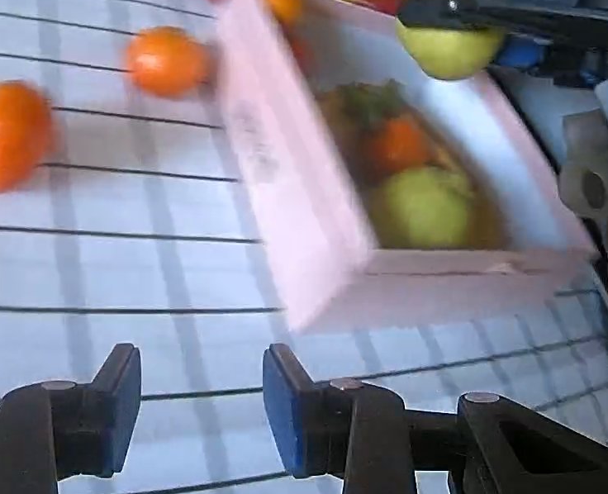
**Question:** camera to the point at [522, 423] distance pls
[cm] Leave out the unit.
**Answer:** 8.9

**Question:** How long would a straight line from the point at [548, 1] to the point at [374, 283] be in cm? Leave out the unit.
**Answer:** 13.9

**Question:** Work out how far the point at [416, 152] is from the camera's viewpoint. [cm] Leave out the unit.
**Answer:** 36.2

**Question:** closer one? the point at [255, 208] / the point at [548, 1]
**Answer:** point at [548, 1]

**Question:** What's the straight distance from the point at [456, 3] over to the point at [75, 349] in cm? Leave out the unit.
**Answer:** 22.1

